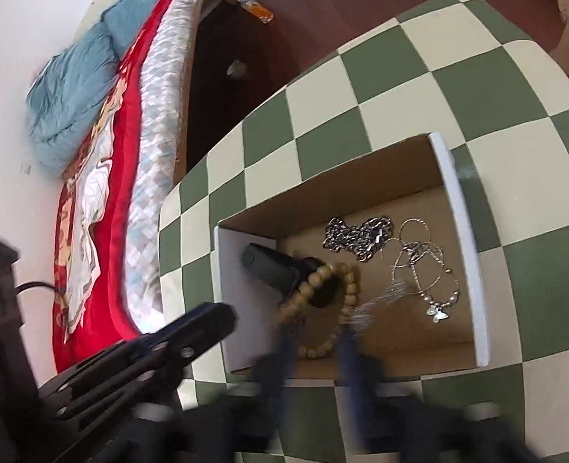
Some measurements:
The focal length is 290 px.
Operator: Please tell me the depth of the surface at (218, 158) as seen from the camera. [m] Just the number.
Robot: 0.382
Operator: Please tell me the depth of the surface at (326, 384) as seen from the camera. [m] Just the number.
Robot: 0.221
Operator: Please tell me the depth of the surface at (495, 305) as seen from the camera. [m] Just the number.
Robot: 0.149
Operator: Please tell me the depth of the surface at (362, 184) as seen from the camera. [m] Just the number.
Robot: 0.186
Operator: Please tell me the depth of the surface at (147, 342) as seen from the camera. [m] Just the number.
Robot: 0.134
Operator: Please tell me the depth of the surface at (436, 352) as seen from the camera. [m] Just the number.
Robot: 0.151
